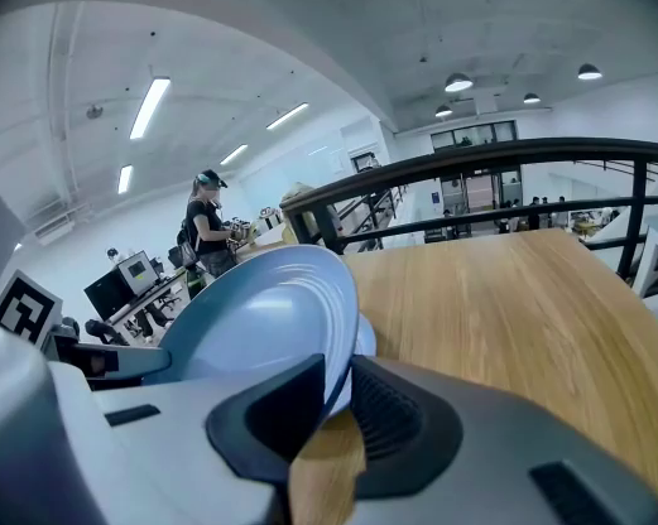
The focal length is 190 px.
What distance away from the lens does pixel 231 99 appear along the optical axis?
302.2cm

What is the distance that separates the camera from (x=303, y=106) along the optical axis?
3.42m

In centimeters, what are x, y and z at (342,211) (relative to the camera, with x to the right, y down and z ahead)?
(10.8, -40.4, 145.9)

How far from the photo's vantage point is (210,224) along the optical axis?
1467 millimetres

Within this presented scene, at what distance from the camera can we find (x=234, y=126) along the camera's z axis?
4.37 metres

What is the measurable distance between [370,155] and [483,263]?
16.370ft

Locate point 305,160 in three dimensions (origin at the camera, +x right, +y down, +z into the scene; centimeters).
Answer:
(-69.0, -283.0, 490.6)

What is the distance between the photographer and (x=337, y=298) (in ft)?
0.49

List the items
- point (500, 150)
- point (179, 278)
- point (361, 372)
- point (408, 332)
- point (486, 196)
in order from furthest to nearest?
point (486, 196), point (179, 278), point (500, 150), point (408, 332), point (361, 372)

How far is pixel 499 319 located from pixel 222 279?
419mm

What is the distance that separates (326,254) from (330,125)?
532.6 cm

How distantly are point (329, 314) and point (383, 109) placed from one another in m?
4.67

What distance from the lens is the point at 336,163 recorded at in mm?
4684

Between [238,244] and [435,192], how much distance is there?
6237 mm

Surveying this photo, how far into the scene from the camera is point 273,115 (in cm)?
409.8

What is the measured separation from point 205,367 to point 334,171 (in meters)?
5.30

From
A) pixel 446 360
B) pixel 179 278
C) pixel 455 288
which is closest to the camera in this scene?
pixel 446 360

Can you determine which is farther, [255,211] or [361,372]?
[255,211]

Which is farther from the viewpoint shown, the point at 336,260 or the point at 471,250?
the point at 471,250

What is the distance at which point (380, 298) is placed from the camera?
405mm

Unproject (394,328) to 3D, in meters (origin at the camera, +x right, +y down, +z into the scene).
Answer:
(0.116, 0.119, 0.316)

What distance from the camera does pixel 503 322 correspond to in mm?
225

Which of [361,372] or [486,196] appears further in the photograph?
[486,196]
